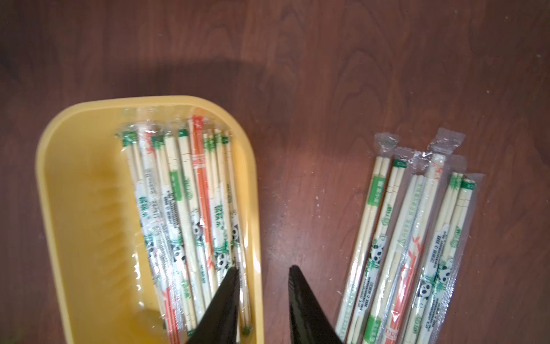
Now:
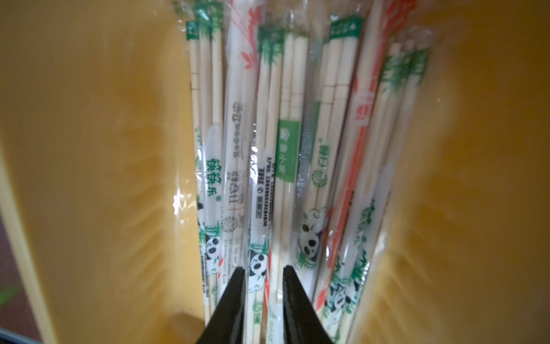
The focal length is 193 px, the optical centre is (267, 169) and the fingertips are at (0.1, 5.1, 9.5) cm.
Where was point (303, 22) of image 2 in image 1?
[172, 129]
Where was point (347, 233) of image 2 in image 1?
[211, 221]
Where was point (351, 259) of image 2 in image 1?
[218, 235]
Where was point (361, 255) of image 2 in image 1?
[225, 233]
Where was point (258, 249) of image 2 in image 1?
[175, 243]
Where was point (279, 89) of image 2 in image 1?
[166, 158]
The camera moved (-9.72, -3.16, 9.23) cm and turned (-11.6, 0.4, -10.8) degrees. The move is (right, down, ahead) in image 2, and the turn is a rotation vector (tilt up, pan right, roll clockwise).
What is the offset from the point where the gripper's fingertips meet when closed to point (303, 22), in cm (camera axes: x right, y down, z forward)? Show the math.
Same point in image 1: (172, 129)
Lens distortion: small
Without the rotation = (172, 129) rotated by (11.6, -0.4, 10.8) degrees = (177, 67)
Shift in x = 177 - 303 = -126 px
Pixels from centre = 177 - 267 = -90 px
Depth = (focal length × move right - pixels from centre × move ahead) / shift = (193 × (-9.72) - (-90) × 9.23) / (-126) = (-1875.96 - (-830.7)) / (-126) = -1045.26 / (-126) = 8.3 cm
Right of the camera ≈ 1.6 cm
Down from the camera ≈ -6.0 cm
From the fingertips = (right, down, depth) - fingertips = (1.6, -6.0, 8.3) - (0.1, 5.1, 9.5) = (1.5, -11.1, -1.2) cm
Is that point where the fingertips would close? no
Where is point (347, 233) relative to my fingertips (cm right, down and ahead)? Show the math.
Same point in image 1: (211, 221)
Lens distortion: small
Without the rotation = (211, 221) rotated by (11.6, -0.4, 10.8) degrees = (206, 170)
Shift in x = 206 - 347 = -141 px
Pixels from centre = 206 - 267 = -61 px
Depth = (focal length × move right - pixels from centre × move ahead) / shift = (193 × (-9.72) - (-61) × 9.23) / (-141) = (-1875.96 - (-563.03)) / (-141) = -1312.93 / (-141) = 9.3 cm
Right of the camera ≈ 3.9 cm
Down from the camera ≈ 2.9 cm
From the fingertips = (right, down, depth) - fingertips = (3.9, 2.9, 9.3) - (0.1, 5.1, 9.5) = (3.8, -2.2, -0.2) cm
Is that point where the fingertips would close? no
